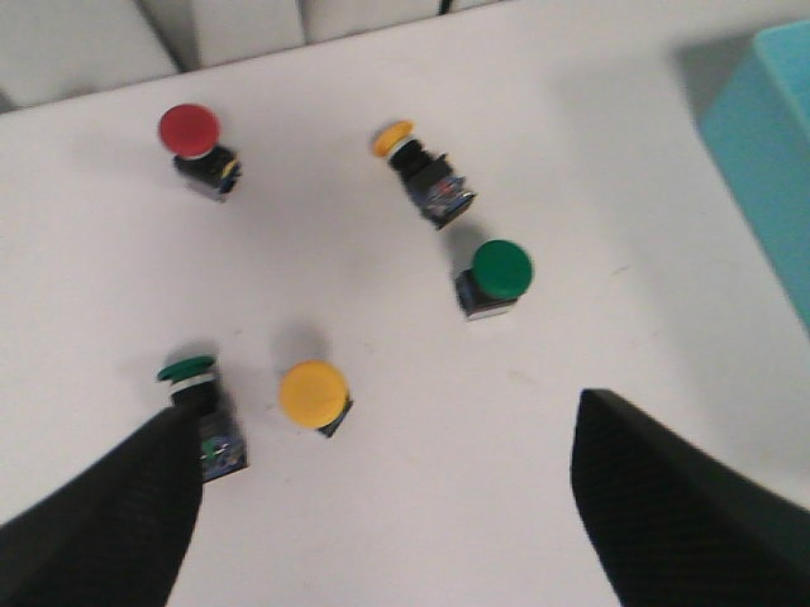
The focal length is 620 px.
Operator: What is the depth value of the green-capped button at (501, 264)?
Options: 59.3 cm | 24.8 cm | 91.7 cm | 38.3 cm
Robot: 38.3 cm
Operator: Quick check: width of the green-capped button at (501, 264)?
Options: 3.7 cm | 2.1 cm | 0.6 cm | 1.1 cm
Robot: 3.7 cm
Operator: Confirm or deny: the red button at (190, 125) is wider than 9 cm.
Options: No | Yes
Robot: No
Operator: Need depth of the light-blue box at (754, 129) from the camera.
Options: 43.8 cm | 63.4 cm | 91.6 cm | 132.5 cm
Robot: 43.8 cm
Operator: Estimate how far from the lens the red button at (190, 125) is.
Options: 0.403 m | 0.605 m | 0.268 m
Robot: 0.403 m
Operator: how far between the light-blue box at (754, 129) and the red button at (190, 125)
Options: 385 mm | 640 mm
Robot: 385 mm
